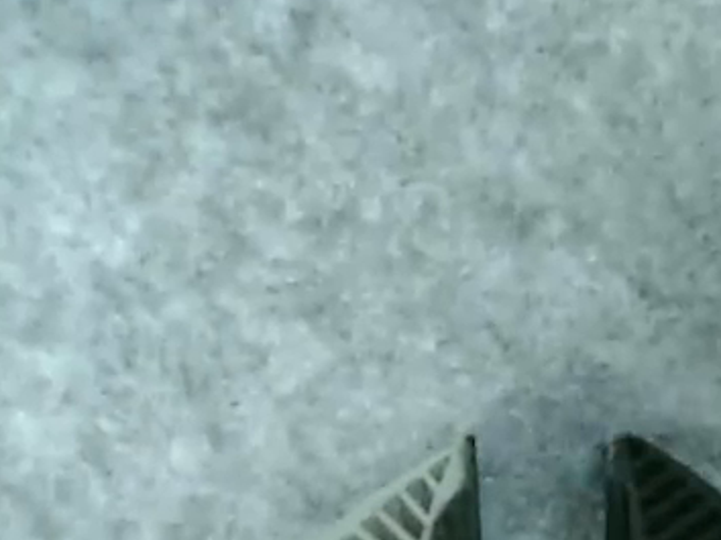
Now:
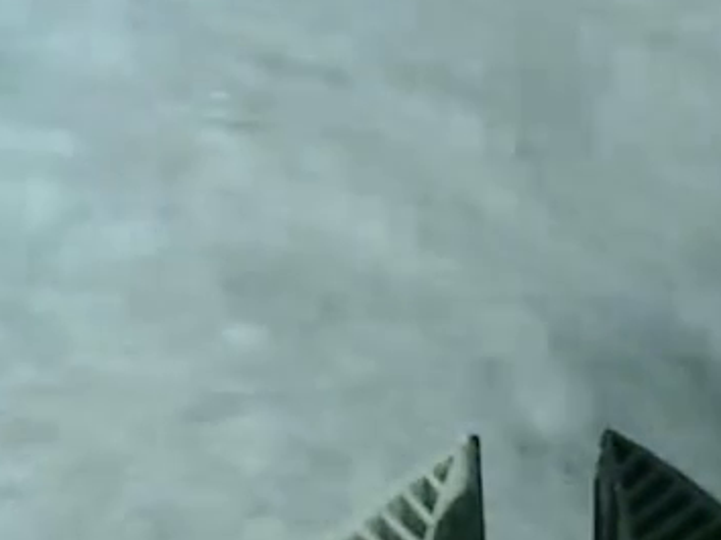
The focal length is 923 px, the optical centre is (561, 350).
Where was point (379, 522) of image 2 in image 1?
on the gripper
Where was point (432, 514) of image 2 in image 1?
on the gripper
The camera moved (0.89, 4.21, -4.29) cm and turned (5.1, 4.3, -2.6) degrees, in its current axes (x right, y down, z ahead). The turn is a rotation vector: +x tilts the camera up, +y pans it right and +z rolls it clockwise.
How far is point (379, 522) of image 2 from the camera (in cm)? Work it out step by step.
Same point in image 1: it moves with the camera, so can't triangulate
Depth by eye ~ 10.8 cm
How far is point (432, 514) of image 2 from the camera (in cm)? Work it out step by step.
Same point in image 1: it moves with the camera, so can't triangulate
Depth by eye ~ 11.0 cm
